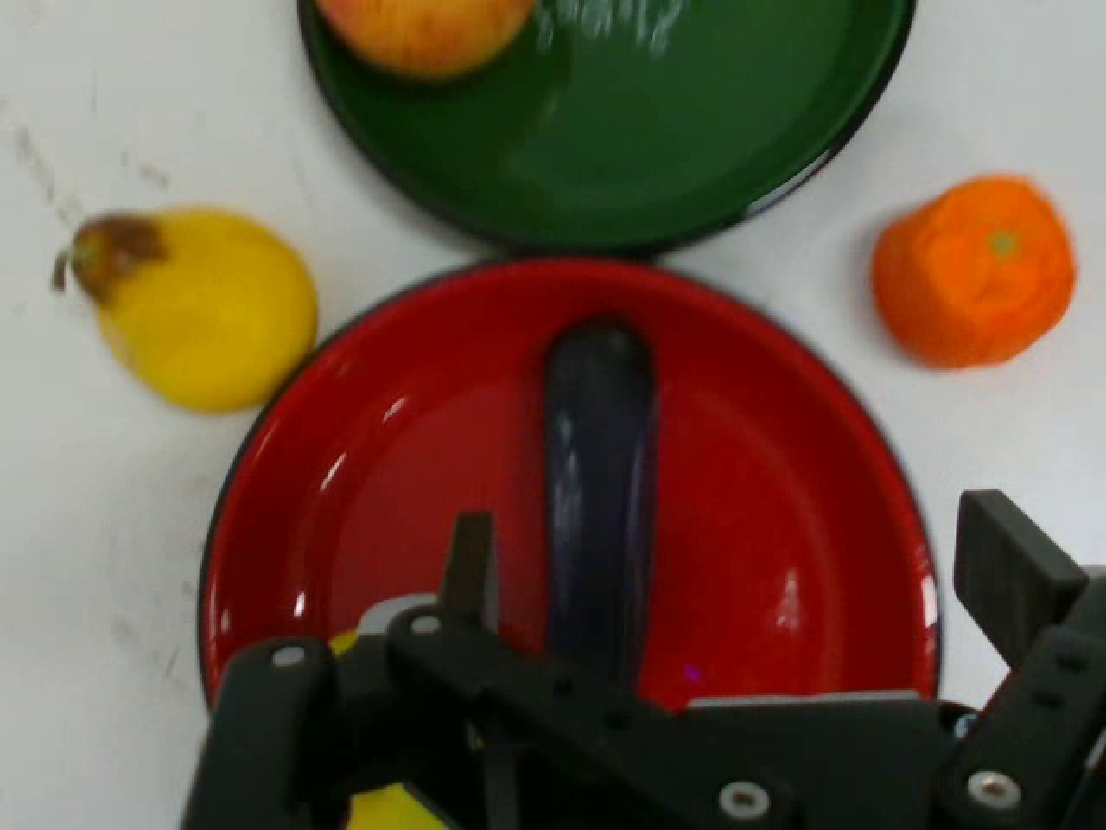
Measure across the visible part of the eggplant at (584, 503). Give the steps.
Physical size ≈ 3.5 cm
Endpoints: (546, 503), (652, 503)
Apparent size = 652 - 546 = 106 px
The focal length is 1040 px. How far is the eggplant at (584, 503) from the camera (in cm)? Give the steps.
Depth = focal length × physical size / apparent size = 1040 × 3.5 / 106 = 34.3 cm
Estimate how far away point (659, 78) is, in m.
0.390
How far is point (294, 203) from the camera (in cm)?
39.7
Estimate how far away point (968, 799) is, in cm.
9.2
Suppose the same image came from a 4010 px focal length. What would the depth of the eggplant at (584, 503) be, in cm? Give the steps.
Depth = focal length × physical size / apparent size = 4010 × 3.5 / 106 = 132.4 cm
